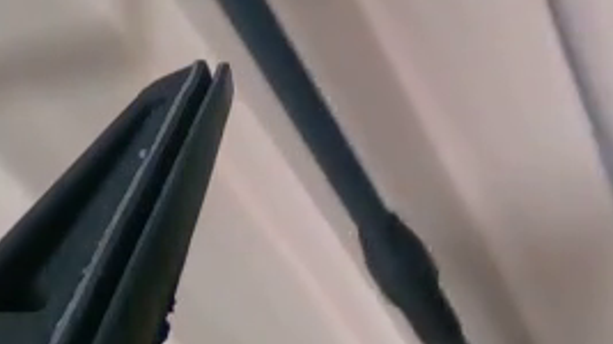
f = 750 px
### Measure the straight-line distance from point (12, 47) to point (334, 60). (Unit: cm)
About 22.0 cm.

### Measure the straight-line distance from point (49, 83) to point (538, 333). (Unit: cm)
About 55.2 cm.

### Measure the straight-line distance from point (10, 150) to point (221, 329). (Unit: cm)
About 26.3 cm.

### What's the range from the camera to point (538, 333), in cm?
About 80.7 cm.

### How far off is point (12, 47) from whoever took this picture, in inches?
About 21.6 in.

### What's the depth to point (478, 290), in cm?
About 75.0 cm.

